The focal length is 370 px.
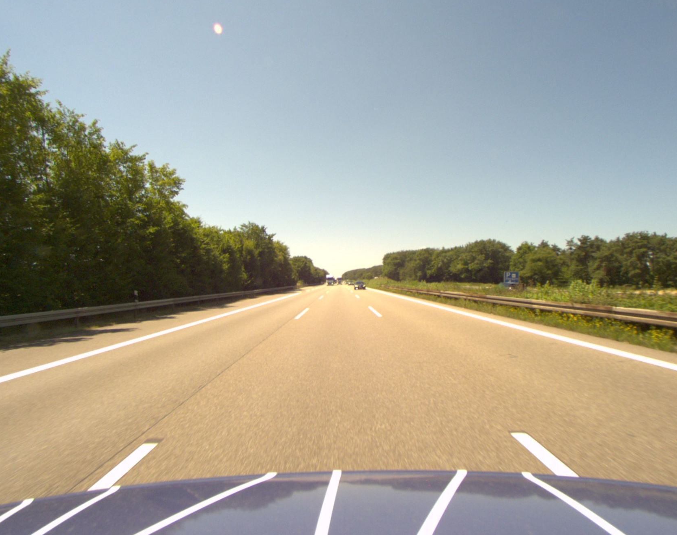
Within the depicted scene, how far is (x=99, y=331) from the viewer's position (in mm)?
13374

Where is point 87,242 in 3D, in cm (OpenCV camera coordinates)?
(-1136, -108, 1674)

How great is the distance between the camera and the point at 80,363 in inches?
322

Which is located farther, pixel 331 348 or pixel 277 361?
pixel 331 348

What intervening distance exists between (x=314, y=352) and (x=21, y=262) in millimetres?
12089

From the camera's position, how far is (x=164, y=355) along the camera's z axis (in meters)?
8.61

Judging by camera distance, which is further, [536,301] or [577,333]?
[536,301]

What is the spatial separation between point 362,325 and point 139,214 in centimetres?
1681

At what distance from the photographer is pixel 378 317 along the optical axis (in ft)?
52.0

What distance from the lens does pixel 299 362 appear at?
7536 mm

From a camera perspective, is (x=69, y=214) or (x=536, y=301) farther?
(x=69, y=214)

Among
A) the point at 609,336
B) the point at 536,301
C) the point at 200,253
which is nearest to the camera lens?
the point at 609,336

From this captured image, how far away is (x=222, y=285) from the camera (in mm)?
32833

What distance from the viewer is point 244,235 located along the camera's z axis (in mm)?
52629

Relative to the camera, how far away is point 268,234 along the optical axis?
180 feet

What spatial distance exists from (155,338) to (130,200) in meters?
14.9

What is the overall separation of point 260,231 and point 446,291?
33.3m

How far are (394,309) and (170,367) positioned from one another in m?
14.2

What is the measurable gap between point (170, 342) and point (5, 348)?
4359 mm

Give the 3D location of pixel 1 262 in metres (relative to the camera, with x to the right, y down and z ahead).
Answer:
(-11.94, -0.14, 13.06)

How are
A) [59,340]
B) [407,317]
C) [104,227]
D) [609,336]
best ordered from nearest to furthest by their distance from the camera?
[609,336]
[59,340]
[407,317]
[104,227]

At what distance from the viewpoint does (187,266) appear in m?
26.2

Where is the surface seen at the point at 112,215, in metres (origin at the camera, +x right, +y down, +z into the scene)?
(-11.27, -2.54, 18.56)
